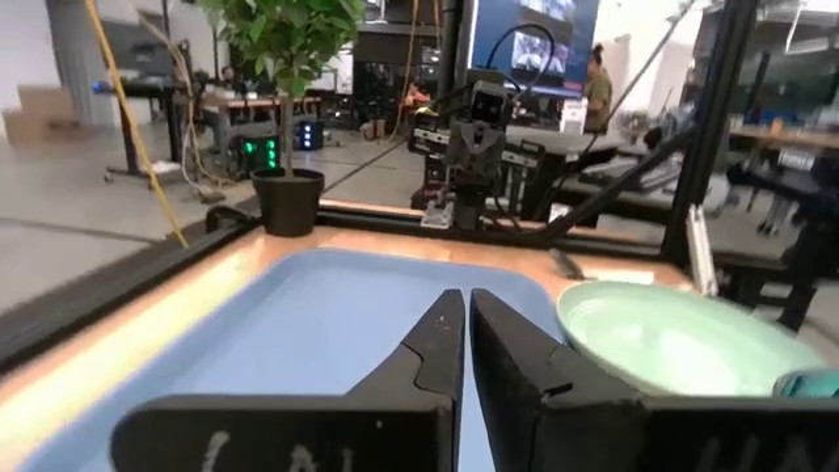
[INFO] alignment offset from the gripper's centerline to the tray @ column 298, row 336: left 14 cm / down 18 cm
[INFO] forward distance from fingertips along the gripper's pointing direction to the tray @ column 298, row 336: 27 cm
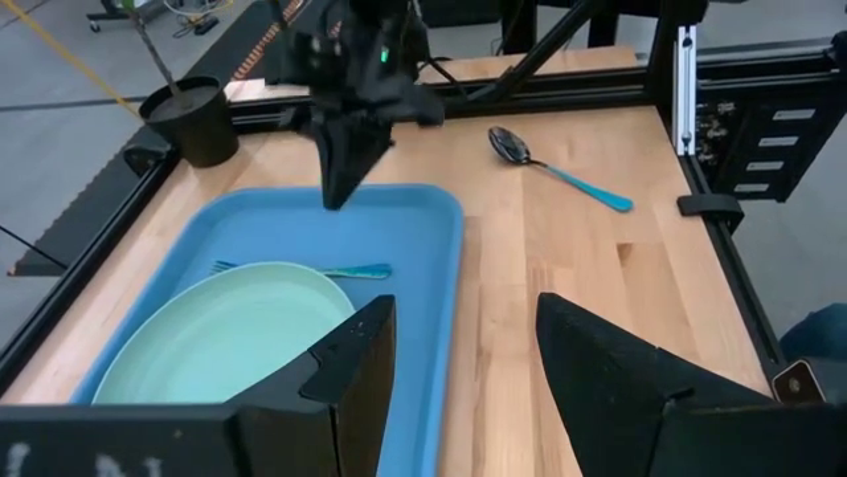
[INFO] alignment offset from the gripper's centerline to the plate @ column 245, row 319: left 20 cm / down 17 cm
[INFO] forward distance from fingertips along the gripper's pointing direction to the handle @ column 618, row 203: 37 cm
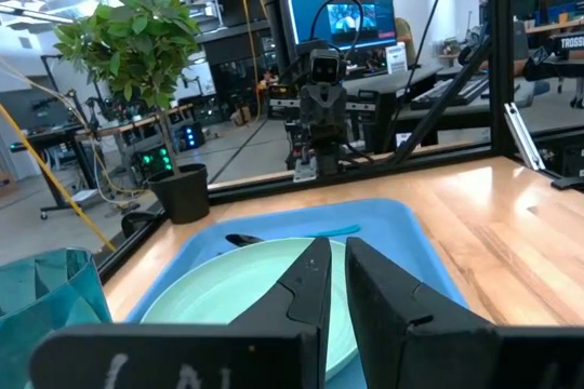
[INFO] alignment offset from the gripper's centerline to the plate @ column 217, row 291: left 12 cm / down 20 cm
[INFO] forward distance from fingertips along the gripper's pointing direction to the plate: 27 cm
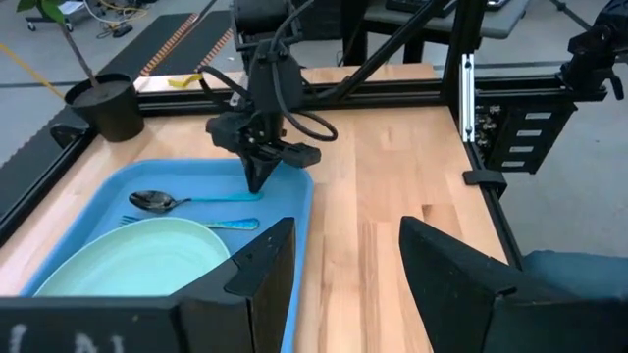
[INFO] alignment offset from the gripper's centerline to the plate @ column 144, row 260: left 24 cm / down 19 cm
[INFO] forward distance from fingertips along the gripper's pointing direction to the fork: 31 cm
